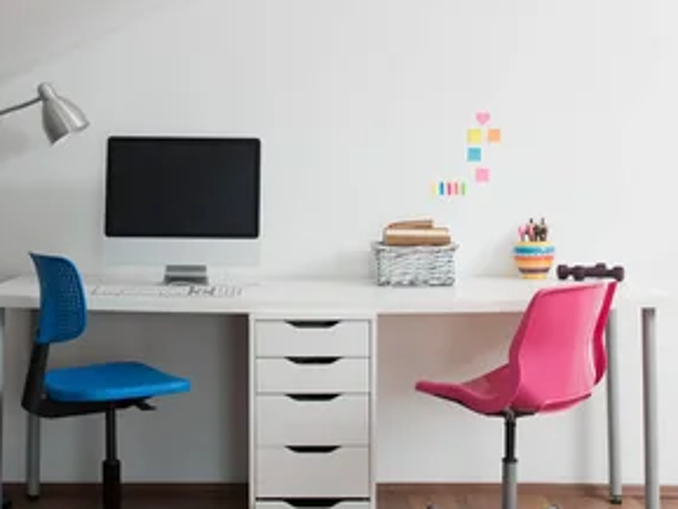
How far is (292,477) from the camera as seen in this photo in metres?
3.92

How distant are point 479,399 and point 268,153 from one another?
1.24m

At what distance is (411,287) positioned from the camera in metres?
4.30

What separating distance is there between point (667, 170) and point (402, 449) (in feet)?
4.19

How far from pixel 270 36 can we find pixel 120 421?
1376 millimetres

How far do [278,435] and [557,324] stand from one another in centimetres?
84

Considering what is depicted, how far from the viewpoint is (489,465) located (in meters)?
4.66

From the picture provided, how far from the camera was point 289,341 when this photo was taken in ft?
12.8

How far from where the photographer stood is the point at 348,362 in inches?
154

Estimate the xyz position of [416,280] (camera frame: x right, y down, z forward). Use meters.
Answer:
(0.24, 0.08, 4.32)

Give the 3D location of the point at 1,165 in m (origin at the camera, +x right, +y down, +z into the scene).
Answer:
(-1.12, -0.29, 4.55)

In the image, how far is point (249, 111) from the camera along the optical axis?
4.55 metres

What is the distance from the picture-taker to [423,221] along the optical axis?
448cm

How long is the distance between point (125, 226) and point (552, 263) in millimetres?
1387

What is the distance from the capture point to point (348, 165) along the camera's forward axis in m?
4.58

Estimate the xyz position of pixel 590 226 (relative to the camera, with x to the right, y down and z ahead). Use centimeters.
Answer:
(83, -9, 460)

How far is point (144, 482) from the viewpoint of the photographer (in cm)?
465

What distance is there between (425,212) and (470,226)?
155 millimetres
